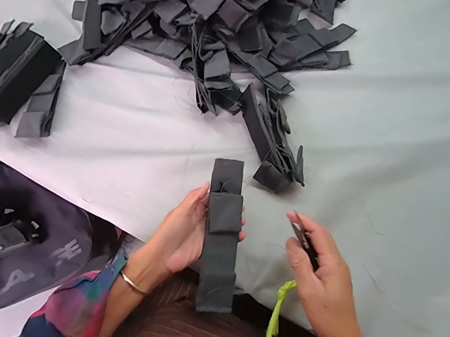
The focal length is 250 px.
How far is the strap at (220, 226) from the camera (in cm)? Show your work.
Edge pixels: (230, 159), (213, 312)
Physical size ≈ 20.8 cm
Size in the image = √((230 - 213)² + (312 - 159)²) = 154 px
Depth = focal length × physical size / size in the image = 250 × 20.8 / 154 = 33.8 cm
